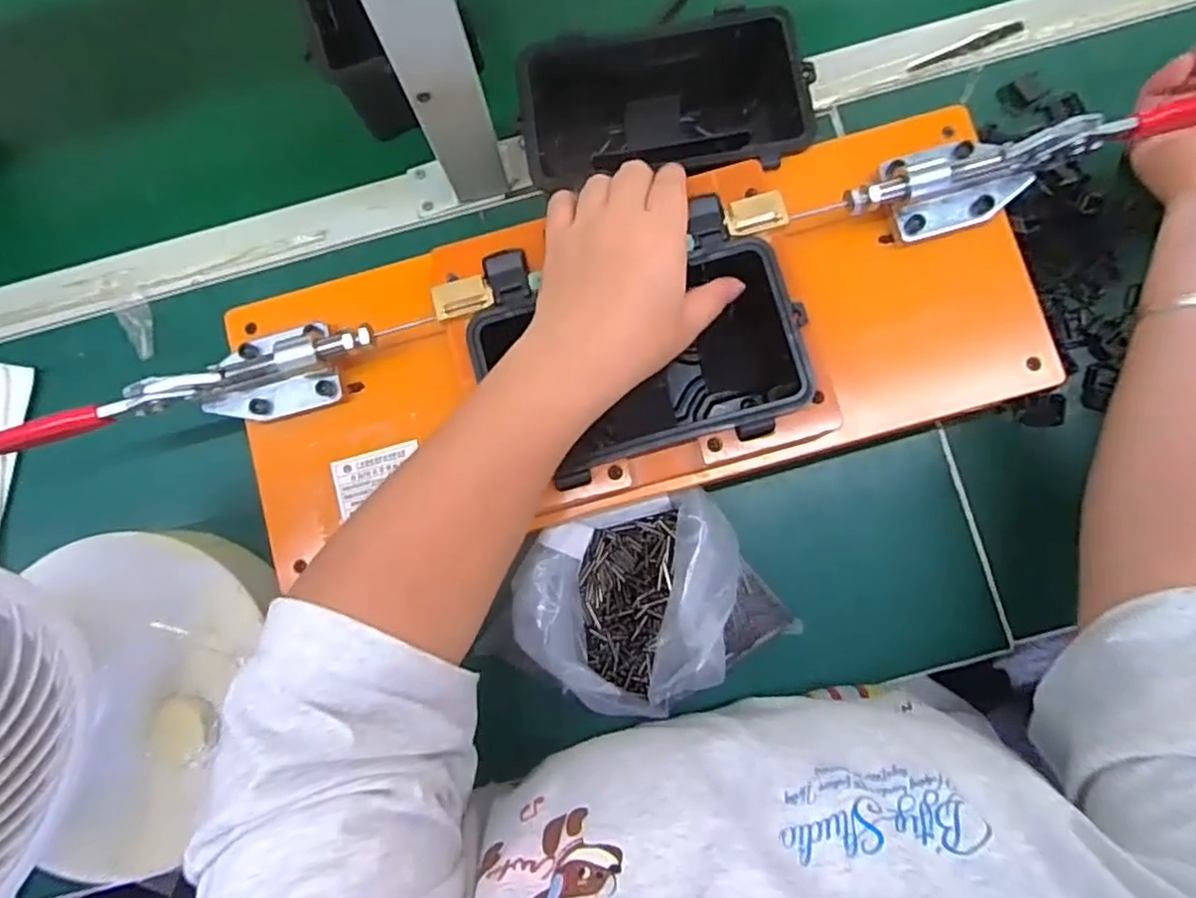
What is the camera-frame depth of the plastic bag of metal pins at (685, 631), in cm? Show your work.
Opposite edges: (532, 663), (733, 528)
Physical size parallel to the image plane ≈ 15.8 cm
Size in the image = √((733 − 532)² + (663 − 528)²) = 242 px
Focal length ≈ 650 px
Depth = focal length × physical size / size in the image = 650 × 15.8 / 242 = 42.4 cm
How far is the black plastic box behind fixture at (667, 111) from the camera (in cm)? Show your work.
Opposite edges: (519, 119), (807, 83)
Physical size parallel to the image plane ≈ 19.6 cm
Size in the image = √((807 − 519)² + (119 − 83)²) = 290 px
Depth = focal length × physical size / size in the image = 650 × 19.6 / 290 = 43.9 cm
